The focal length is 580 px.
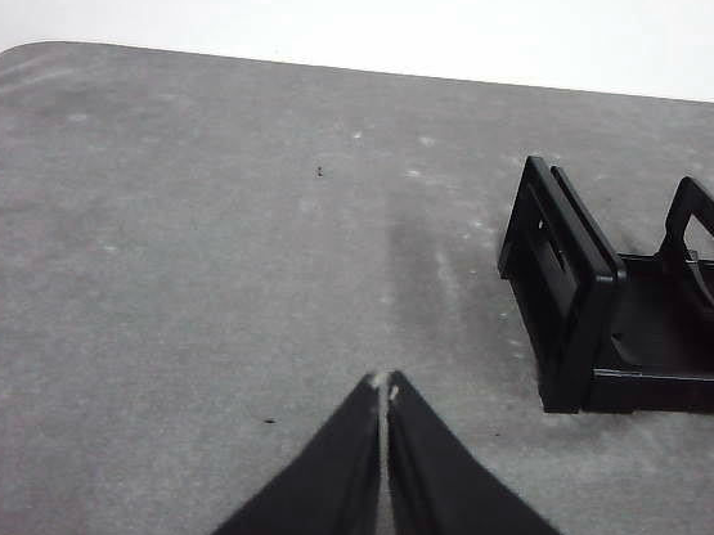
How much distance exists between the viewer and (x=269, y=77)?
644mm

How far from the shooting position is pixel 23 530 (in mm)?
214

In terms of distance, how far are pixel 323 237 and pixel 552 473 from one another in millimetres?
204

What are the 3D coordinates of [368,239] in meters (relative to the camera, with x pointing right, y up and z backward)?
(0.008, 0.018, -0.387)

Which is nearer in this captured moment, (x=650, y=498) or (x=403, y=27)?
(x=650, y=498)

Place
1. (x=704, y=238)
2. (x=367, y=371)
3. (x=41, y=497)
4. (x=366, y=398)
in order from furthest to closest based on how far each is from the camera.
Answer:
(x=704, y=238), (x=367, y=371), (x=41, y=497), (x=366, y=398)

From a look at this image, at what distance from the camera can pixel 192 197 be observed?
0.416 metres

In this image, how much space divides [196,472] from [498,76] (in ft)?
1.945

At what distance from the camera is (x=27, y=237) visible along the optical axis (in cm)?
36.1

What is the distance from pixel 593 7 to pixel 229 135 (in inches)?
17.10

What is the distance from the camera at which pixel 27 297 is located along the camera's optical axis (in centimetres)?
31.6

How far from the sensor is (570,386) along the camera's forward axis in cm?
26.8

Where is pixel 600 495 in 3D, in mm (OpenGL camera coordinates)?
(100, -94, -240)

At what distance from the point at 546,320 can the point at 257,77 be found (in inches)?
18.35

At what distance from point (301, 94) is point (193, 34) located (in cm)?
16.7

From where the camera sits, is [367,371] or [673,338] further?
[673,338]

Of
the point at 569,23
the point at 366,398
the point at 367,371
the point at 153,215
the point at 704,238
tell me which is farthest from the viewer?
the point at 569,23

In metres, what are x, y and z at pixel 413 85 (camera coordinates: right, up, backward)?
(0.065, 0.210, -0.665)

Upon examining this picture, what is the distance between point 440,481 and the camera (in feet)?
0.265

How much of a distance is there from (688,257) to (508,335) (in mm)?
122

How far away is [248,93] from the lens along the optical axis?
59.9cm

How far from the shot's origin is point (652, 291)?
348 mm
